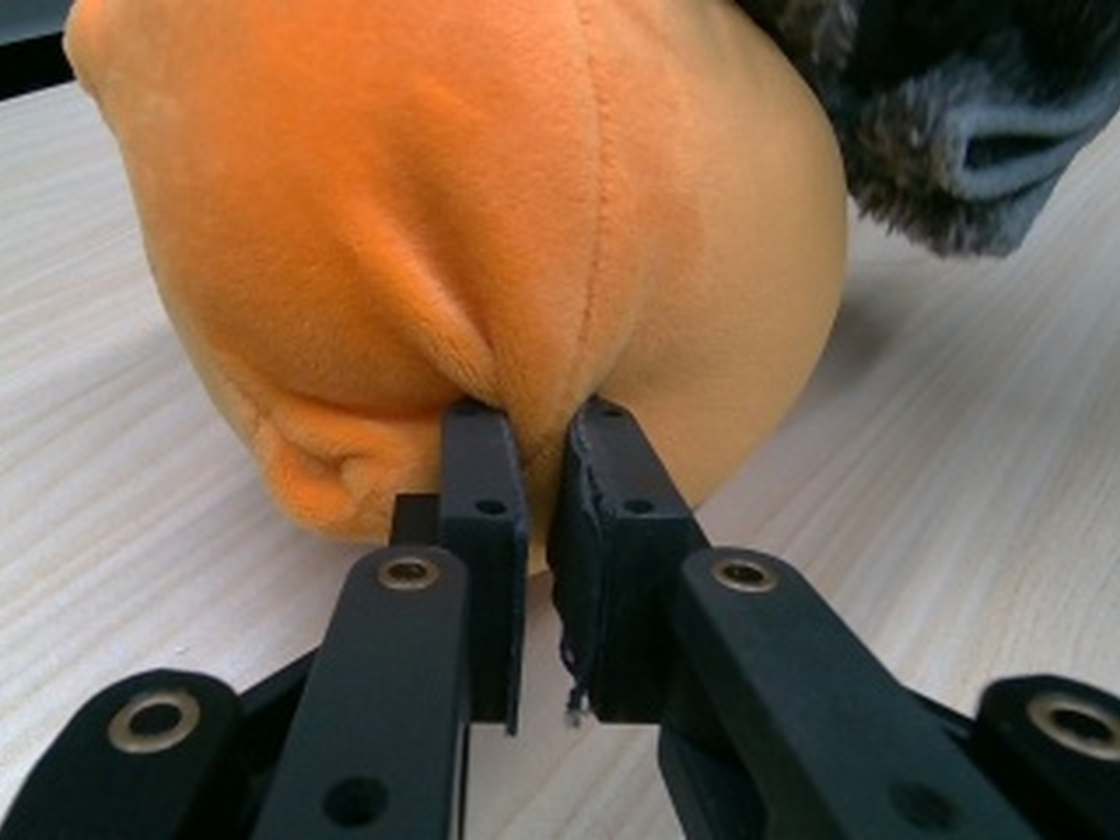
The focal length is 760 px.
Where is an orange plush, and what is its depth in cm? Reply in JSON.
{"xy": [495, 201], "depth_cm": 9.9}
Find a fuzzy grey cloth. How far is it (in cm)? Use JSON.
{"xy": [974, 89], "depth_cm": 12.7}
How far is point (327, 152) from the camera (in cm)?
10.2
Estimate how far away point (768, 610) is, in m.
0.065
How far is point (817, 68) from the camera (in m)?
0.140
